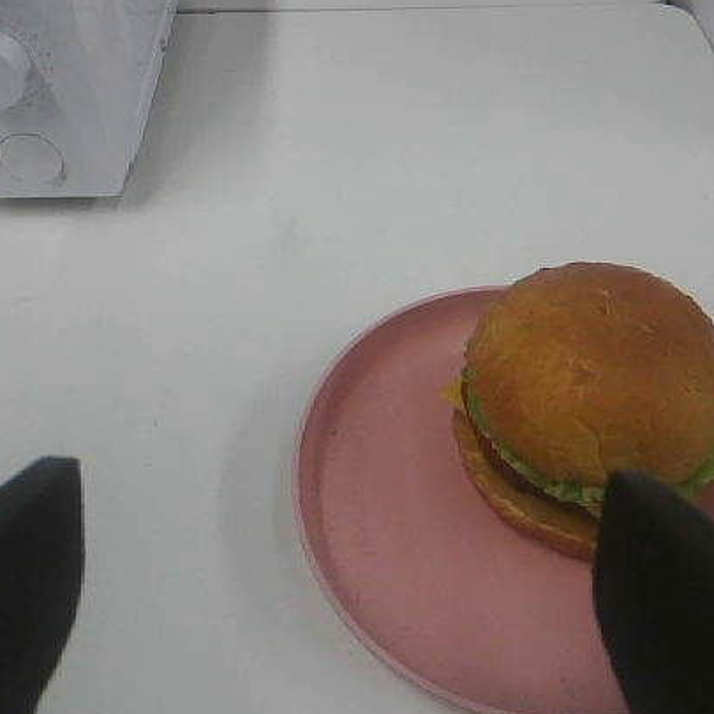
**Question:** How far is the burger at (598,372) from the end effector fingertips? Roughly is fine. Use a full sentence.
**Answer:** Measured at the fingertips, my distance to the burger at (598,372) is 22 cm.

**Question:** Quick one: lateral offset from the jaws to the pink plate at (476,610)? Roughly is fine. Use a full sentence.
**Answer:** The lateral offset of the pink plate at (476,610) from the gripper fingertips is 5 cm right.

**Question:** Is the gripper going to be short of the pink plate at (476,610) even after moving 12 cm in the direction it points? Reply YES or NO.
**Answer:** YES

